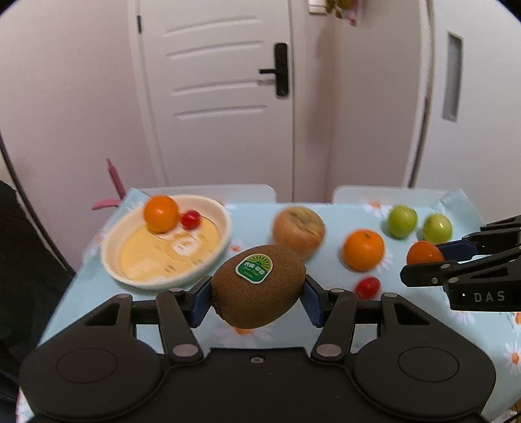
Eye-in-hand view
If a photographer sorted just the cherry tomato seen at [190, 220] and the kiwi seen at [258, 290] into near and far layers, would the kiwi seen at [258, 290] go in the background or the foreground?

the foreground

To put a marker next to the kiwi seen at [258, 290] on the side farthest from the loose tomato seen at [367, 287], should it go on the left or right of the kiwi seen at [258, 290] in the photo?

left

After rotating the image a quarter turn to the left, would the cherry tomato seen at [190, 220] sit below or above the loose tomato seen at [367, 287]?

below

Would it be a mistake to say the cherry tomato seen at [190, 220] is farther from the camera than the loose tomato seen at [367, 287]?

no

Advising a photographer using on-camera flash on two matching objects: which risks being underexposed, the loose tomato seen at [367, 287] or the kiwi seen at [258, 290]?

the loose tomato

